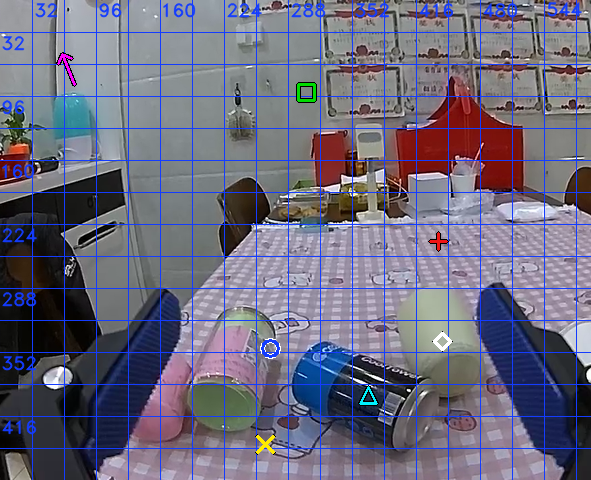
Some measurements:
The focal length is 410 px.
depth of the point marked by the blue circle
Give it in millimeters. About 415 mm.
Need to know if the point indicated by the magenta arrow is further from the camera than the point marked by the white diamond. Yes.
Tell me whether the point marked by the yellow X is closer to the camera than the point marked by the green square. Yes.
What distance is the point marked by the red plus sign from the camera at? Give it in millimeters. About 809 mm.
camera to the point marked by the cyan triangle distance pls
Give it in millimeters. About 299 mm.
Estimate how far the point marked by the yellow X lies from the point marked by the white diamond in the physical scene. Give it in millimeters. About 179 mm.
